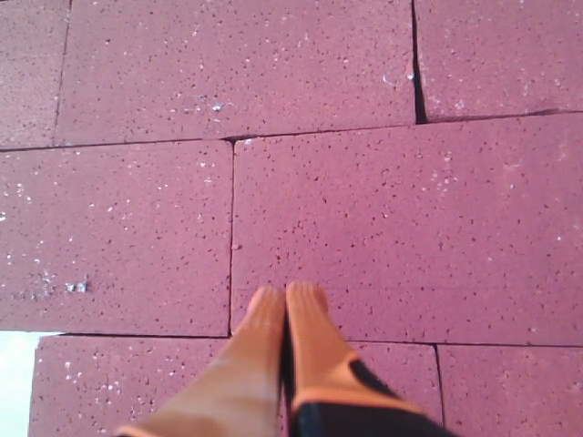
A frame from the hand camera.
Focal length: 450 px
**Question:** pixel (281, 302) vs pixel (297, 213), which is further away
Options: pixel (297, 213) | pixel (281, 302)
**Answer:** pixel (297, 213)

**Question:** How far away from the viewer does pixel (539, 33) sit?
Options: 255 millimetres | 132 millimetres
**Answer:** 255 millimetres

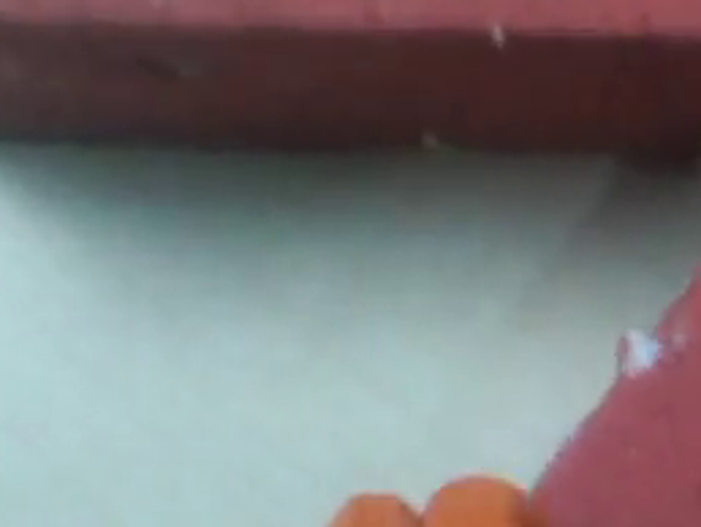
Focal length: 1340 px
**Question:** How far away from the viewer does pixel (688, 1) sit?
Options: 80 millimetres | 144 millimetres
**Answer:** 144 millimetres

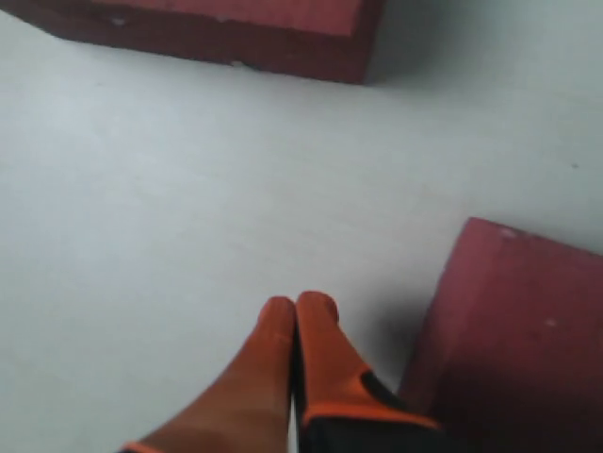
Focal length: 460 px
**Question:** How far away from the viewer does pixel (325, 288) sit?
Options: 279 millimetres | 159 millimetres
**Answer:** 159 millimetres

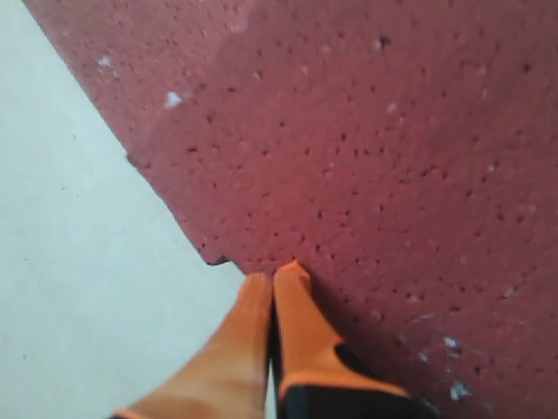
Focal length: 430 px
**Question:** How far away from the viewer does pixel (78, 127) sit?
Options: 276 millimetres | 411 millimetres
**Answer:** 276 millimetres

